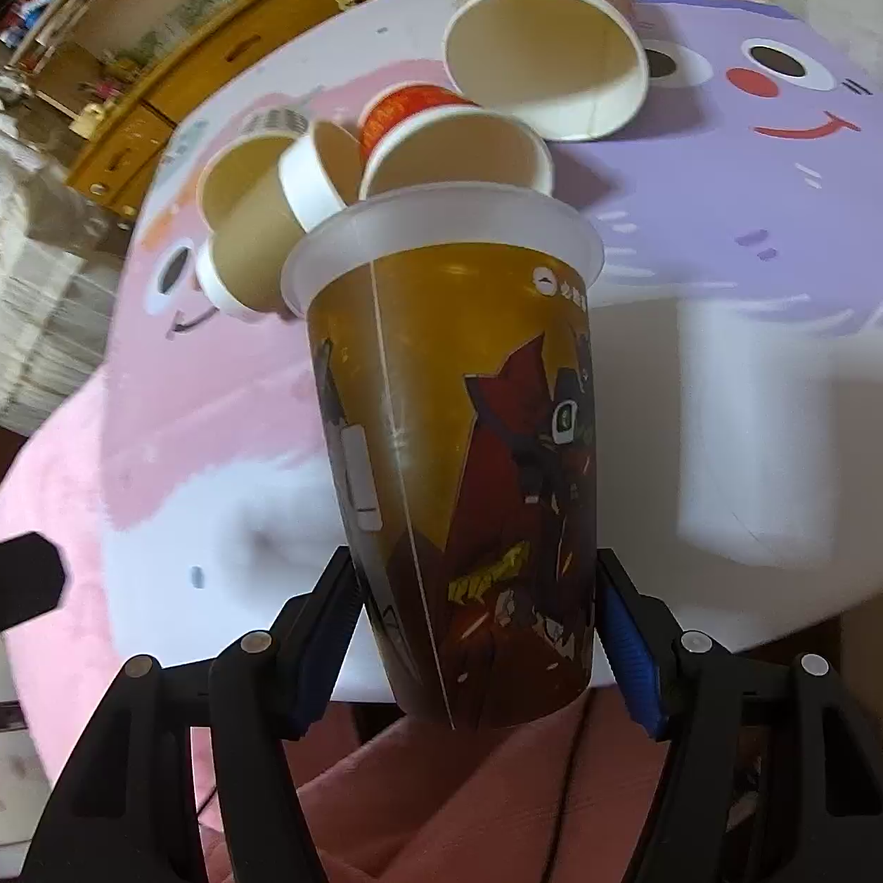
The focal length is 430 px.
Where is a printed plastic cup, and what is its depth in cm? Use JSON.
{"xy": [442, 300], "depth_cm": 7.5}
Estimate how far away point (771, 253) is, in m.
0.14
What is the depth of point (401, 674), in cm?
8.8
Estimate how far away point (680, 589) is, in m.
0.13
